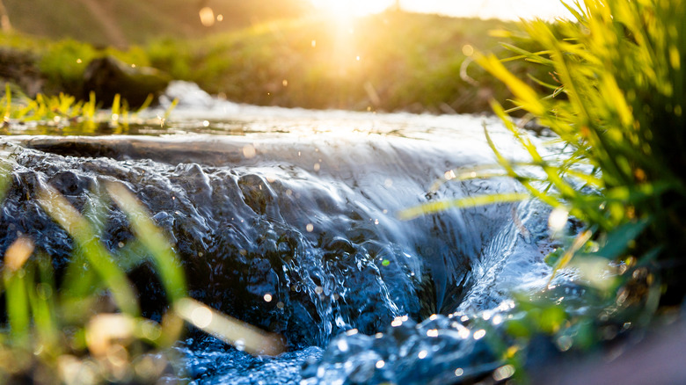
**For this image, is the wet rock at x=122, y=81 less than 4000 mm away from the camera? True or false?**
true

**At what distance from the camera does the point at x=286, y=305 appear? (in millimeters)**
620

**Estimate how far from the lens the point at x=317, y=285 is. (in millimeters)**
628

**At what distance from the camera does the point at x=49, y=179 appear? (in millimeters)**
641

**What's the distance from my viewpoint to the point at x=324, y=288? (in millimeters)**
628

